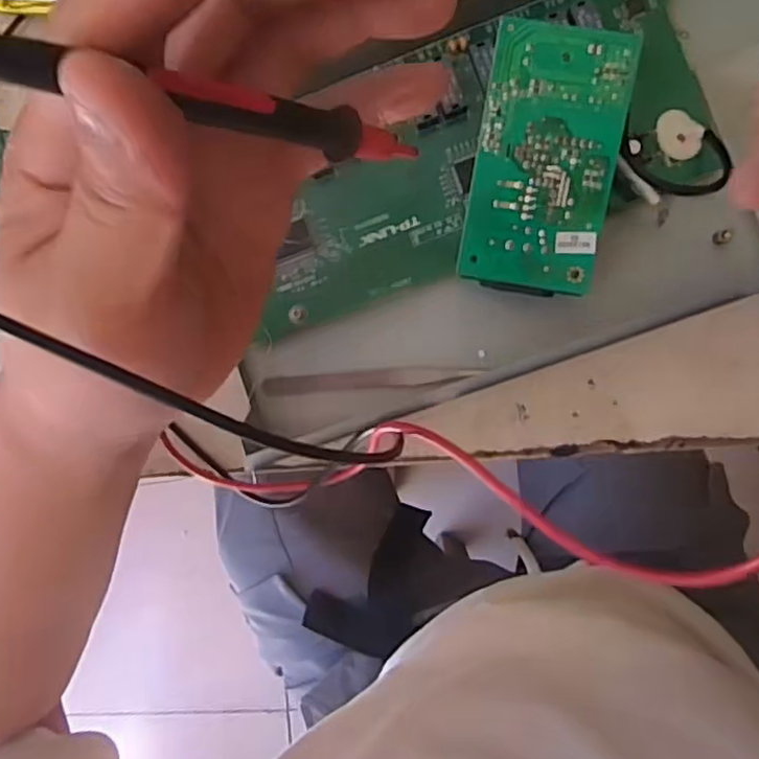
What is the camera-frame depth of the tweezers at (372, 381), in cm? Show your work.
Edges: (260, 384), (479, 374)
Physical span across the line of sight ≈ 9.9 cm
Span in the image = √((479 − 260)² + (384 − 374)²) = 219 px
Focal length ≈ 680 px
Distance = focal length × physical span / span in the image = 680 × 9.9 / 219 = 30.7 cm
